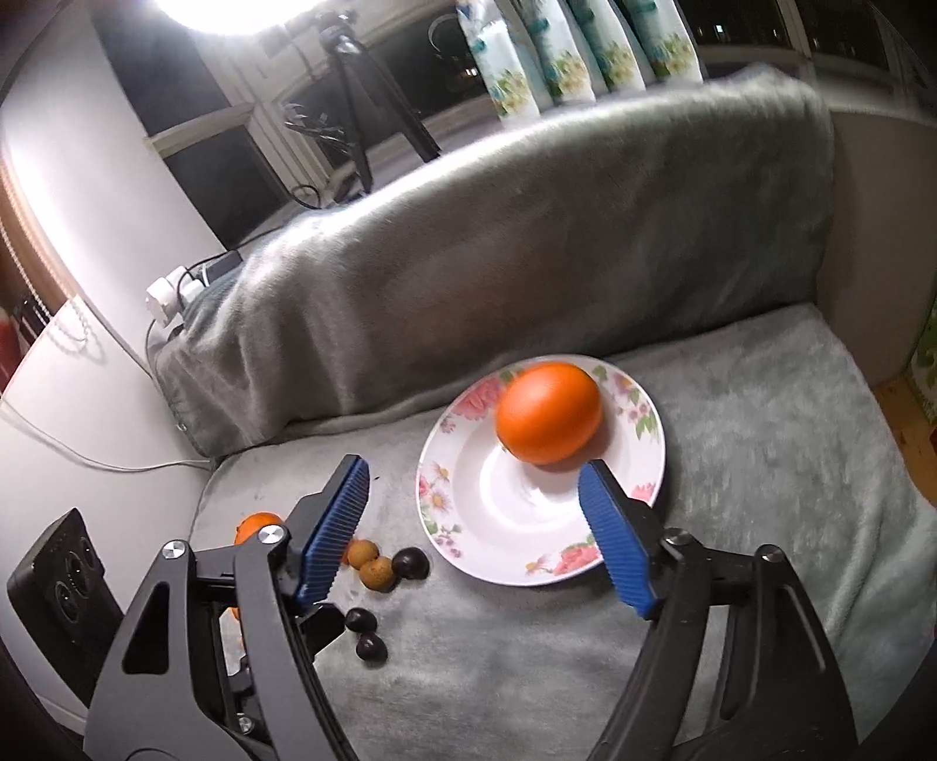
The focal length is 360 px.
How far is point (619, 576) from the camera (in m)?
0.076
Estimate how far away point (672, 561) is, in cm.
6.5
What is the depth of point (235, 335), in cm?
30.6
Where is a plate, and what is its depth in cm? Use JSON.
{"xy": [505, 518], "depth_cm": 23.6}
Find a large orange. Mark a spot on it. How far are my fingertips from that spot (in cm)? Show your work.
Where the fingertips would meet: pixel (474, 468), depth ≈ 12.9 cm
Large orange: pixel (548, 415), depth ≈ 21.3 cm
Ahead = object depth − fingertip depth = 21.3 − 12.9 = 8.4 cm
Right of the fingertips ≈ 4.6 cm
Down from the fingertips ≈ -0.8 cm
Distance = √(ahead² + right² + down²) = √(8.4² + 4.6² + (-0.8)²) = 9.6 cm
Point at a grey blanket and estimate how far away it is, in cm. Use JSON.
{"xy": [613, 225], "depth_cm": 21.4}
